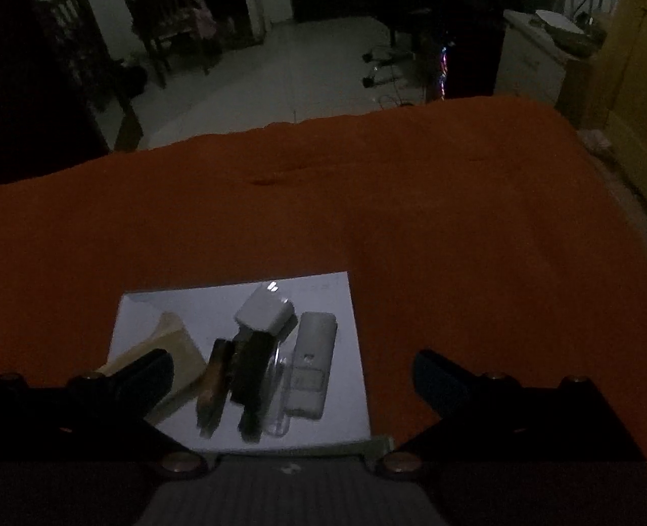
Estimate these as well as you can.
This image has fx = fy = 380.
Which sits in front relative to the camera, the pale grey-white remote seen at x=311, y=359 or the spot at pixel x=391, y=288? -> pale grey-white remote seen at x=311, y=359
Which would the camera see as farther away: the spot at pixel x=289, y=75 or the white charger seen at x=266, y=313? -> spot at pixel x=289, y=75
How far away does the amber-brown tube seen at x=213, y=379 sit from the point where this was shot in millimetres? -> 405
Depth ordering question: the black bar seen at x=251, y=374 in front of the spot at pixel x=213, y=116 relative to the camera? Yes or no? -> Yes.
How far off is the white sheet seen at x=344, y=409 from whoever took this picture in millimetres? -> 392
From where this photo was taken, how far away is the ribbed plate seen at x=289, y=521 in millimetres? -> 42
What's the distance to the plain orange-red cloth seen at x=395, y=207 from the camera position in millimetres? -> 600
